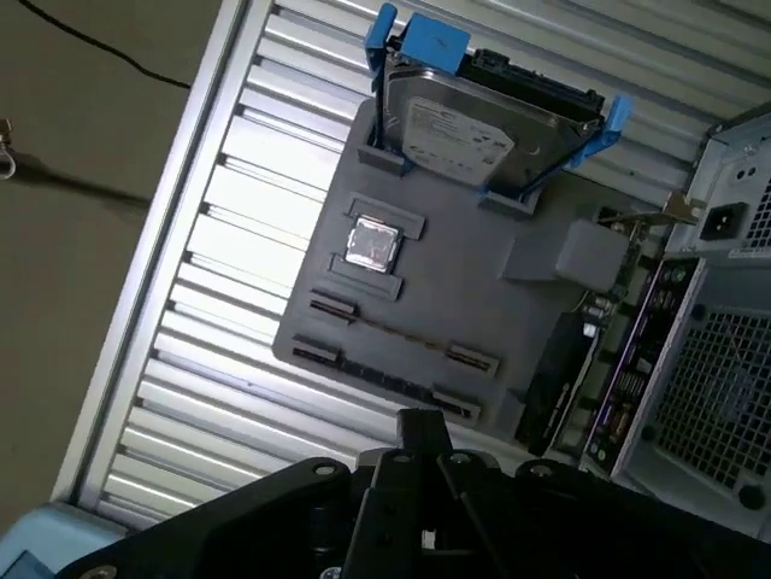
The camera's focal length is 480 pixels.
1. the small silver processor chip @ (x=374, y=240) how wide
3.6 centimetres.
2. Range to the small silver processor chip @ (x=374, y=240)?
34.2 centimetres.
